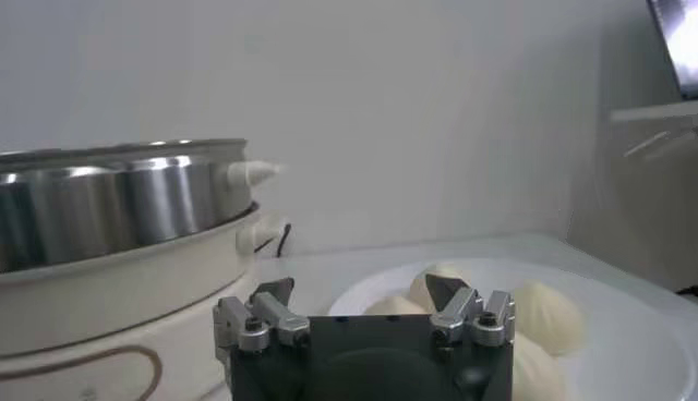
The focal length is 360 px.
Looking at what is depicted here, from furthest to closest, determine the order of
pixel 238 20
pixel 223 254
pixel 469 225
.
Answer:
pixel 469 225
pixel 238 20
pixel 223 254

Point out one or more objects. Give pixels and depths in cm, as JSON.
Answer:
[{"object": "baozi", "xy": [552, 315], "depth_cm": 33.4}, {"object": "steamer", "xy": [109, 201], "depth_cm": 25.7}]

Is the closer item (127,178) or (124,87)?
(127,178)

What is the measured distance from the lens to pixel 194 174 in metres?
0.298

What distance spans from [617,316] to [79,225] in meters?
0.472

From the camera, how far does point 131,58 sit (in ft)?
2.112

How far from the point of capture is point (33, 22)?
0.622 metres

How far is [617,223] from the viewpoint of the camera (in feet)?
2.503

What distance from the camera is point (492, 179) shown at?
0.730m

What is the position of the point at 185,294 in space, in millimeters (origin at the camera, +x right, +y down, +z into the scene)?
(-136, 73, 292)

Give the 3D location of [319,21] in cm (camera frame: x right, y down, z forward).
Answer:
(-6.2, -33.1, 65.0)

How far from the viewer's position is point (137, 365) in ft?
0.889

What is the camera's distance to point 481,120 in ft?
2.324

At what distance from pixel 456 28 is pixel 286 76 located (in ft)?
1.081

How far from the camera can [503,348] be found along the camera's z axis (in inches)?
5.60

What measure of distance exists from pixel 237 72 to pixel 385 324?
624mm

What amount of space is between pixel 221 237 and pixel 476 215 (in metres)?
0.561

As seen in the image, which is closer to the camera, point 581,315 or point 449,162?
point 581,315
